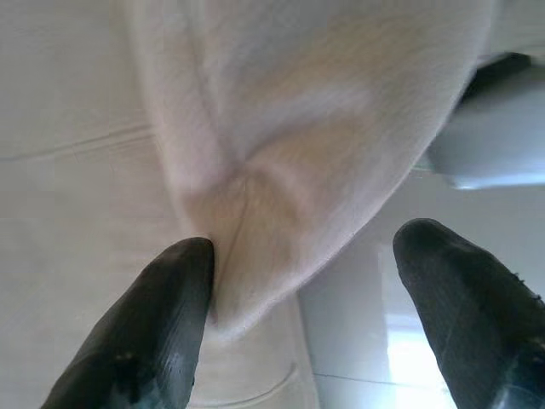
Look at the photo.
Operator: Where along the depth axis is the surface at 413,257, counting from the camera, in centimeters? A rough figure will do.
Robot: 9 cm
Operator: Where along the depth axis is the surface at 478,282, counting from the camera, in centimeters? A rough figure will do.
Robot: 7 cm
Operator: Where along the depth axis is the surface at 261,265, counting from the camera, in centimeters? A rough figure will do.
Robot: 9 cm
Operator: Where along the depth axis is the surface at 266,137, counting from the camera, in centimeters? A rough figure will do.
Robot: 9 cm
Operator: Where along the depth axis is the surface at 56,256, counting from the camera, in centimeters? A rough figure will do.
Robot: 29 cm
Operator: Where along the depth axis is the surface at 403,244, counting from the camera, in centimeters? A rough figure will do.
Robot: 10 cm
